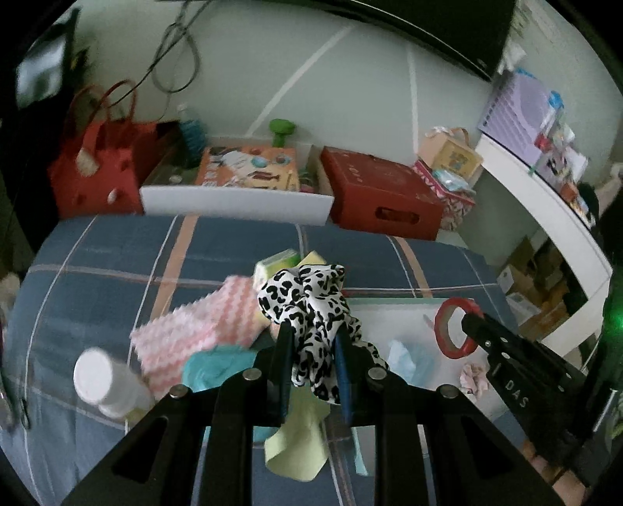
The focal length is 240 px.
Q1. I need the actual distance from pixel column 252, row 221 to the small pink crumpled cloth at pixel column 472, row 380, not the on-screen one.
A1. 46.9cm

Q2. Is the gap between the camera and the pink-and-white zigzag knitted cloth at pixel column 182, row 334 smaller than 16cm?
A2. Nope

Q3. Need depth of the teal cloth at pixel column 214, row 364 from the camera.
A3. 17.7cm

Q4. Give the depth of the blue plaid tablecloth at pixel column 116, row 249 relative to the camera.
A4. 30.8cm

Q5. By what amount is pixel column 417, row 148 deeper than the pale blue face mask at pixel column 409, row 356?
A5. 43.4cm

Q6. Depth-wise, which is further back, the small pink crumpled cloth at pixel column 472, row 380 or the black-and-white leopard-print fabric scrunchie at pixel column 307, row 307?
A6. The small pink crumpled cloth

